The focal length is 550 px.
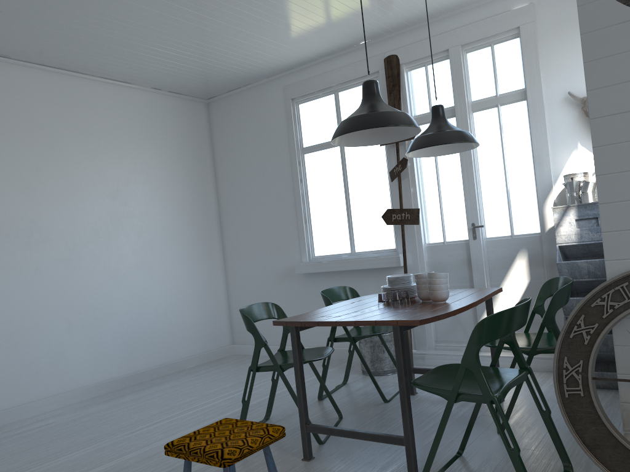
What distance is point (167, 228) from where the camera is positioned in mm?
7094

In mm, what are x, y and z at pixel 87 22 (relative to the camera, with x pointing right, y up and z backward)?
(-2096, 2057, -5016)

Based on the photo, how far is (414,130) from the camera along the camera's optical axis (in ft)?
13.1

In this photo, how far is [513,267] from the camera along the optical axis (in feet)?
17.9

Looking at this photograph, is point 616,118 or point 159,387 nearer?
point 616,118

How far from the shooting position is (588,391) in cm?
279

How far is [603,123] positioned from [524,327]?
3065mm

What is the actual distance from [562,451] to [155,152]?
19.0ft

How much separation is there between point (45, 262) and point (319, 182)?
128 inches

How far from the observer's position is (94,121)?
6.38m

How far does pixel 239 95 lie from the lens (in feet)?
24.5

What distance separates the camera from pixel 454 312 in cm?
333

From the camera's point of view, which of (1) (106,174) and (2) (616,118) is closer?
(2) (616,118)

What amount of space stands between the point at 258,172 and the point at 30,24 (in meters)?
3.19

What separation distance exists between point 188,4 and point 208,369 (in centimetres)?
426

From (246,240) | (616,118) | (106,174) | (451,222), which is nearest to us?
(616,118)

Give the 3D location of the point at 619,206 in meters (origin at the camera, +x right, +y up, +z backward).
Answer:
(1.55, 0.20, -2.78)

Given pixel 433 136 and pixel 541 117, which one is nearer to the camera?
pixel 433 136

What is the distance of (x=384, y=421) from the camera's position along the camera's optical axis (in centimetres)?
419

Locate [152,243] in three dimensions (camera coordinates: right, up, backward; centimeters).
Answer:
(-205, 4, -689)

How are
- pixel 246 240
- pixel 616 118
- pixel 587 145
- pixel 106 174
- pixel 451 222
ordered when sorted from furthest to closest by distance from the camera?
pixel 246 240 > pixel 106 174 > pixel 451 222 > pixel 587 145 > pixel 616 118

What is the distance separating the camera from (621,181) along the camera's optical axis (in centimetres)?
277

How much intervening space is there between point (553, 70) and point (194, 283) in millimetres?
4965
